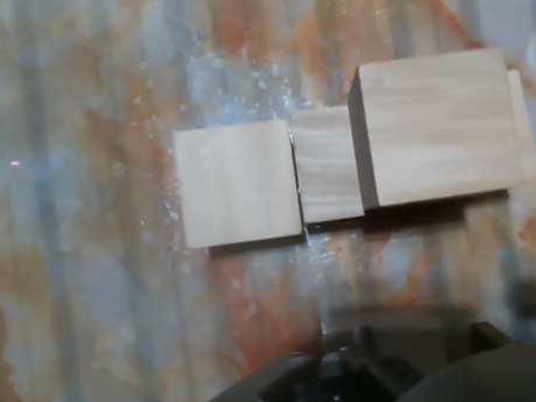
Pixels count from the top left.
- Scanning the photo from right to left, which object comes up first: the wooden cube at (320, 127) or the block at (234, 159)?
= the wooden cube
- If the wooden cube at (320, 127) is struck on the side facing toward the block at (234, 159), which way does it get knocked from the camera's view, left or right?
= right
